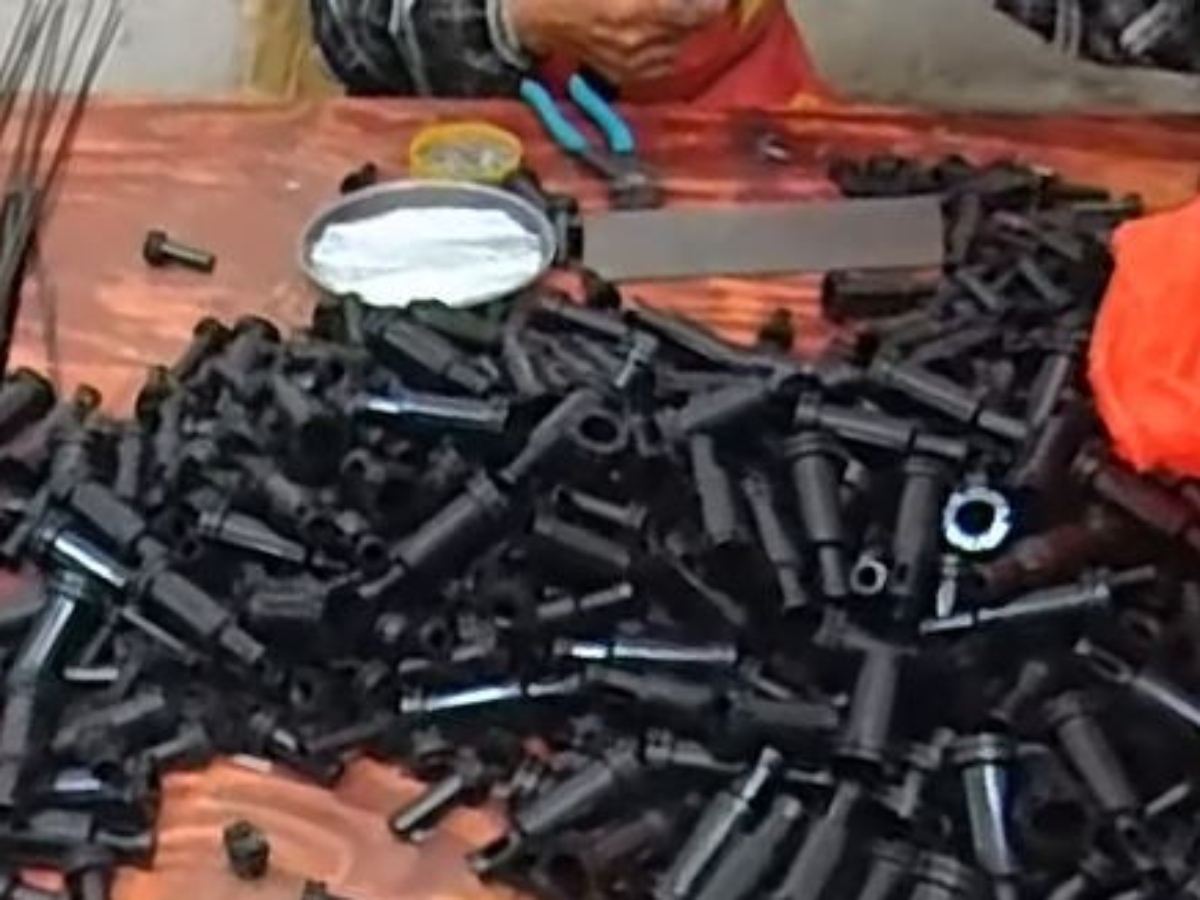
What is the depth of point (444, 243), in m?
0.90
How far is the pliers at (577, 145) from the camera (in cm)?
99.8
